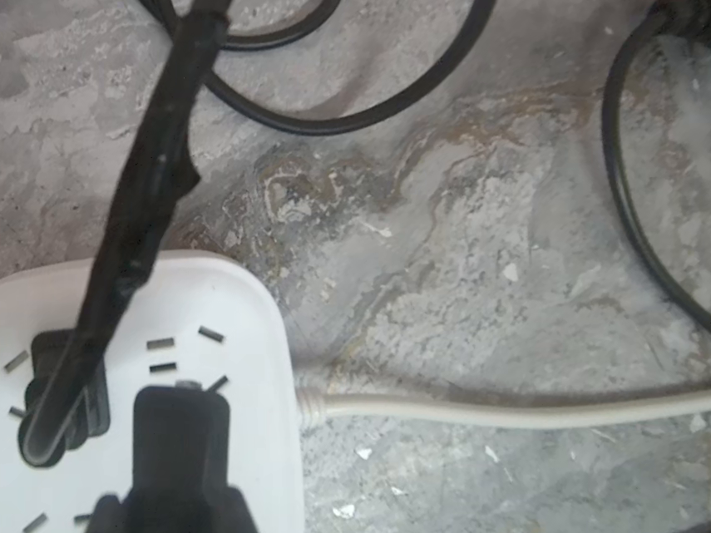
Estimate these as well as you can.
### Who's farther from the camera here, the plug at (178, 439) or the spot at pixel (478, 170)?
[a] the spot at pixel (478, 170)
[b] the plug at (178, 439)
a

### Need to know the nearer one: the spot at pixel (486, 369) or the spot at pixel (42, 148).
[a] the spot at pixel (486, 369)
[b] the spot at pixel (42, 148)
b

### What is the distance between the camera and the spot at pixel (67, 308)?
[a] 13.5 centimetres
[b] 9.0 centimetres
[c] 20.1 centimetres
a

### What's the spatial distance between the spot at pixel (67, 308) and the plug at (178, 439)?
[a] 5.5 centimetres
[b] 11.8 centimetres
a

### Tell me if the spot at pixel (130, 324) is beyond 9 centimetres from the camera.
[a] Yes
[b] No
a

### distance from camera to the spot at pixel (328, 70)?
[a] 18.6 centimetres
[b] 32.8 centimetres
a

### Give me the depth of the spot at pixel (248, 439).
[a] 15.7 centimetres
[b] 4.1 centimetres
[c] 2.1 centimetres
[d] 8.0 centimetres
a

